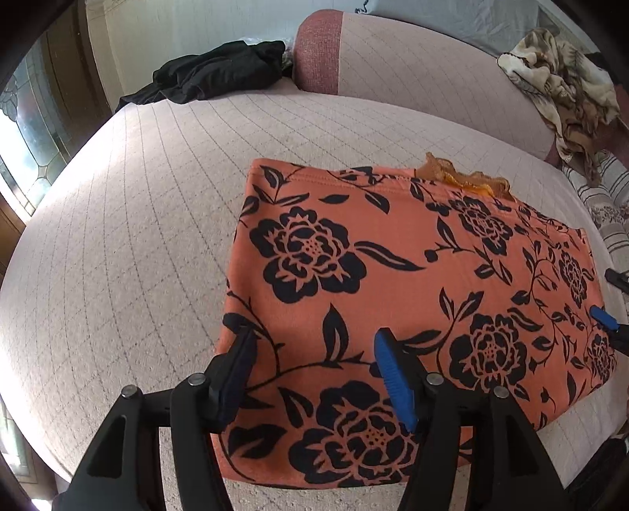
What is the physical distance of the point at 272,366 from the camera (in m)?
0.125

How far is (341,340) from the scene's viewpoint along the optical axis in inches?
5.42

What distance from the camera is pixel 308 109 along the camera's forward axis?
13.74 inches

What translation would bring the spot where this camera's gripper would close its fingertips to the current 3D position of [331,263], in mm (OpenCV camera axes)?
(12, -39, 34)

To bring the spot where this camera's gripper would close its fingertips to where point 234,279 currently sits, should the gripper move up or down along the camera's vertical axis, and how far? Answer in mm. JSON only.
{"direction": "up", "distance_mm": 28}

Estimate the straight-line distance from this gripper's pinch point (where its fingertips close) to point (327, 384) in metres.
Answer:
0.031

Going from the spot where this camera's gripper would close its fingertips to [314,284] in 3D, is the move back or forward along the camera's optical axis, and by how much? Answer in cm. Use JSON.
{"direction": "forward", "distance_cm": 2.4}

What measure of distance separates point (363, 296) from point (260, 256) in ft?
0.239

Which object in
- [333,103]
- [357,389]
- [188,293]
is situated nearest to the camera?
[357,389]

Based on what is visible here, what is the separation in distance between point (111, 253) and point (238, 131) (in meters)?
0.239

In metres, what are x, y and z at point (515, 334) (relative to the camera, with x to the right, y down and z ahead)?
(0.158, 0.051, 0.135)

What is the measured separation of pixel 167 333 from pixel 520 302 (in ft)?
0.941

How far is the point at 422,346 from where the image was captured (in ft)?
0.449

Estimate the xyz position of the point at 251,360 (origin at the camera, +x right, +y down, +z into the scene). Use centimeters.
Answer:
(-3.0, 4.3, 10.6)

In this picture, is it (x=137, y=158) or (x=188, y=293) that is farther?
(x=137, y=158)

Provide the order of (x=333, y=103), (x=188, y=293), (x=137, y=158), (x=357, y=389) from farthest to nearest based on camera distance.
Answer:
(x=333, y=103)
(x=137, y=158)
(x=188, y=293)
(x=357, y=389)

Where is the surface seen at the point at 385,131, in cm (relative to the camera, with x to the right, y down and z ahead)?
(10.8, -21.3, 31.8)

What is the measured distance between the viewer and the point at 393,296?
15.3cm

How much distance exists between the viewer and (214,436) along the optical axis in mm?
94

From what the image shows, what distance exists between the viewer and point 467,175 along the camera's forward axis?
0.836 feet

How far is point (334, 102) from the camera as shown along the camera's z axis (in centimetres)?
38.1

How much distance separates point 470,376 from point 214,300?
18.9cm

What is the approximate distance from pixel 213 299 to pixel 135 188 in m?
0.209

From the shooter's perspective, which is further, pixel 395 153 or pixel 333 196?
pixel 395 153

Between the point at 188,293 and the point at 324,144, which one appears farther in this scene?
the point at 324,144

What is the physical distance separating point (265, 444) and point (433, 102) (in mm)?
635

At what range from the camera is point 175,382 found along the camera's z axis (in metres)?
0.131
